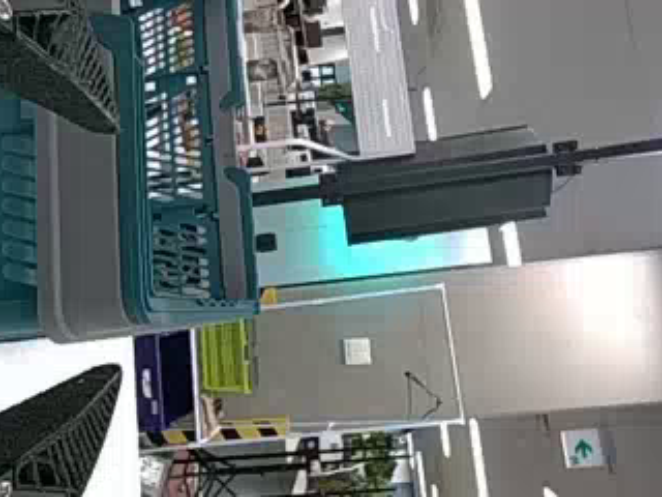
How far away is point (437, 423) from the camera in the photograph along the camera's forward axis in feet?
6.30

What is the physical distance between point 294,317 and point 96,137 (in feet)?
6.66

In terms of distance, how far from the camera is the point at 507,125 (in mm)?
3957

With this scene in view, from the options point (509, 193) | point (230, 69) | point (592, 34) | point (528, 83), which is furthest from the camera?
point (528, 83)

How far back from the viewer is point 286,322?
2.23 metres

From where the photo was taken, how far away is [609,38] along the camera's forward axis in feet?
8.51

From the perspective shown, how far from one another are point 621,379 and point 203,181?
2248 millimetres

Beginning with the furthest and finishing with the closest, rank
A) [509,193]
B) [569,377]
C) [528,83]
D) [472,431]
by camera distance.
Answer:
1. [472,431]
2. [528,83]
3. [569,377]
4. [509,193]

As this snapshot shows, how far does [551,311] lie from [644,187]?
865 mm

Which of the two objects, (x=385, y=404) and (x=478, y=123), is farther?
(x=478, y=123)

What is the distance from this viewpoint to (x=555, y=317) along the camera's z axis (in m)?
2.15

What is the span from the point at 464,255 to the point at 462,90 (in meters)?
3.15

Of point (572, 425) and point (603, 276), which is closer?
point (603, 276)

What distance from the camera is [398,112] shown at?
1603 mm

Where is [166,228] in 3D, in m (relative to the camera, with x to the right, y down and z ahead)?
(-0.199, -0.024, 0.530)

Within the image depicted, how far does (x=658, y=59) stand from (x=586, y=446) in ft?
7.48

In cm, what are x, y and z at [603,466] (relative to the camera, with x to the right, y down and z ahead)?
(170.1, 137.2, 292.7)

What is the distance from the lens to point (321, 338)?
2.20 meters

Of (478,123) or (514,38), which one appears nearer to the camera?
(514,38)

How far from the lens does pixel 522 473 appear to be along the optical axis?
3.95m

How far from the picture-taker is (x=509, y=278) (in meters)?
2.19

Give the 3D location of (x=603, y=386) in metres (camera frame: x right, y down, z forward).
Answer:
(1.224, 0.622, 2.106)

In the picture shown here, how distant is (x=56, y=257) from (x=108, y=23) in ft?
0.44
